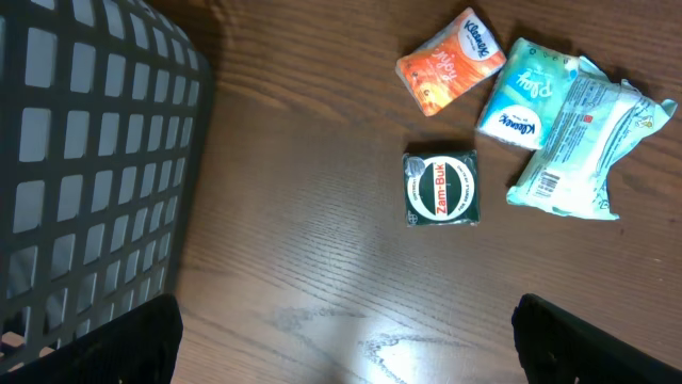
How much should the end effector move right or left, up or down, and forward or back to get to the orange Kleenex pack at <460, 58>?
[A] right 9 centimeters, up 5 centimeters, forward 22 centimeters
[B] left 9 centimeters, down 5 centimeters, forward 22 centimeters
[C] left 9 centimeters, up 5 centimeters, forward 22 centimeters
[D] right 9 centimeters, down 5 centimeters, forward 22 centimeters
[A] right 9 centimeters, up 5 centimeters, forward 22 centimeters
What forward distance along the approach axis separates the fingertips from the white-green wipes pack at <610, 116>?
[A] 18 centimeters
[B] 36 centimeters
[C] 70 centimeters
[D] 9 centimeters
[A] 18 centimeters
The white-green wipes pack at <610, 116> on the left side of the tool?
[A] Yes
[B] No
[B] No
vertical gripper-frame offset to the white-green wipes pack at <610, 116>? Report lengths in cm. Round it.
Up 1 centimeter.
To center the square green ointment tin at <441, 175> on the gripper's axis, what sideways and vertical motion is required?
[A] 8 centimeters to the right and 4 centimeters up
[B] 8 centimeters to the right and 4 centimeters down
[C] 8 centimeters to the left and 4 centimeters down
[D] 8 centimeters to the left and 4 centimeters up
[B] 8 centimeters to the right and 4 centimeters down
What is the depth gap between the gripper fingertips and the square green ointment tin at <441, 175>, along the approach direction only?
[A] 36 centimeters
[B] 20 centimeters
[B] 20 centimeters
